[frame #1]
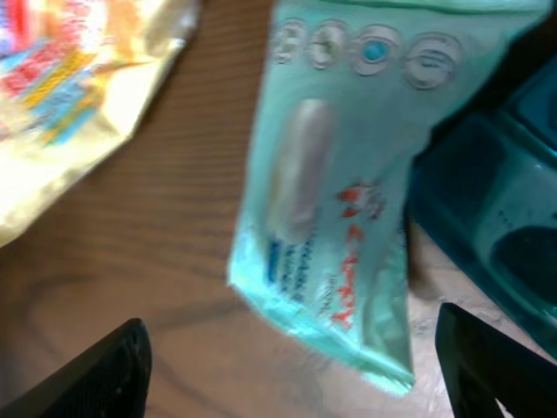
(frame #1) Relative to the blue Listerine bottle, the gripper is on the left.
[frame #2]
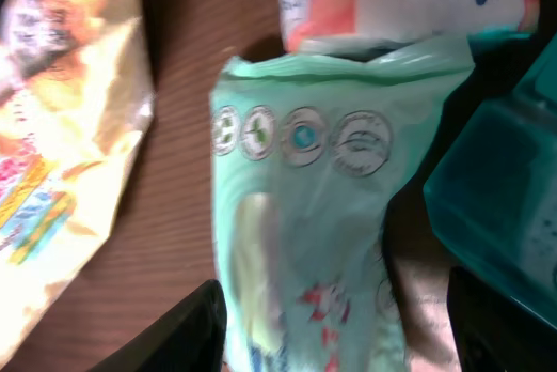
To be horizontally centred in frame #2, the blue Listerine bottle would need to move left.
